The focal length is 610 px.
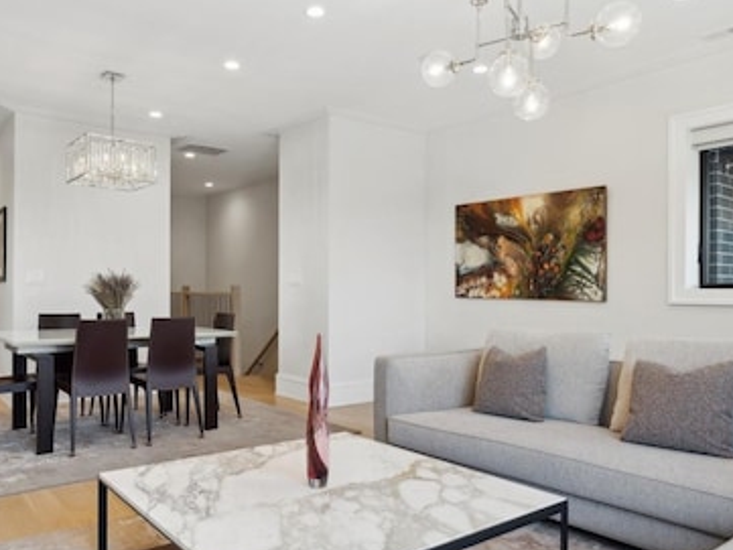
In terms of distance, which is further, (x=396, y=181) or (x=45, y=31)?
(x=396, y=181)

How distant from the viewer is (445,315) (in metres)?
6.45

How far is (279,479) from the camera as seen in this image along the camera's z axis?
2149mm

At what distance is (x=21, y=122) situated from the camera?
563 centimetres

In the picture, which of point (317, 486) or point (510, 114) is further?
point (510, 114)

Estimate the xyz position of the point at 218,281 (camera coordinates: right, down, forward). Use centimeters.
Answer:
(-269, 12, 1085)

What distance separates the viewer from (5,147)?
19.4 ft

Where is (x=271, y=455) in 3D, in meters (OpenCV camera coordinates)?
(-0.40, 0.74, 2.46)

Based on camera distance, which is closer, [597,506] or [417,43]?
[597,506]

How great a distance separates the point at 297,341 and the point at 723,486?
4505 mm

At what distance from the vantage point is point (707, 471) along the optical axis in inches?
94.2

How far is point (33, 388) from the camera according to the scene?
4053mm

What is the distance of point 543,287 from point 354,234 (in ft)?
6.04

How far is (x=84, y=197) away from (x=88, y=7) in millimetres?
2867

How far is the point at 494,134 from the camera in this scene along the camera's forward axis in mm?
6046

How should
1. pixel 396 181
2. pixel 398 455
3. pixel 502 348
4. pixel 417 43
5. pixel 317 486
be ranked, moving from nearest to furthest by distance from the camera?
pixel 317 486 < pixel 398 455 < pixel 502 348 < pixel 417 43 < pixel 396 181

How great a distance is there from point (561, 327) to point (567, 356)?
2154mm

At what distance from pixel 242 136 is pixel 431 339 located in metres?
3.08

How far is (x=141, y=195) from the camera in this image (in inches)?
254

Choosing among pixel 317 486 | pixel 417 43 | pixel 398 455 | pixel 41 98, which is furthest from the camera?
pixel 41 98

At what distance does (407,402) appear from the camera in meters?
3.45

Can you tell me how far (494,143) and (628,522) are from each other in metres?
4.20

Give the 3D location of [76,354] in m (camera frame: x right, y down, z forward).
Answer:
(-1.96, 0.54, 3.97)
